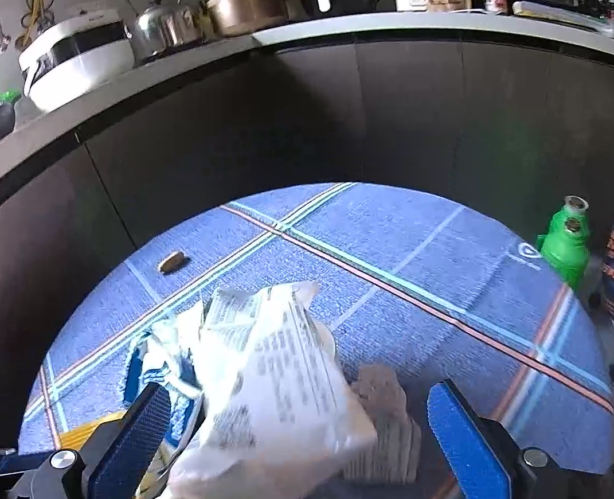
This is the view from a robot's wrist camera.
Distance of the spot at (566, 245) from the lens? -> 0.665m
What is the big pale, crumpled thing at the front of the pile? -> It looks like a crumpled, whitish plastic bag or wrapper with some print on it.
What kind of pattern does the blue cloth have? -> It has crossing stripes in white, reddish and light blue or green tones, like a plaid.
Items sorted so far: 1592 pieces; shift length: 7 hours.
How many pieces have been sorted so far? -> 1592 pieces.
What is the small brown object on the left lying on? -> The blue striped cloth.
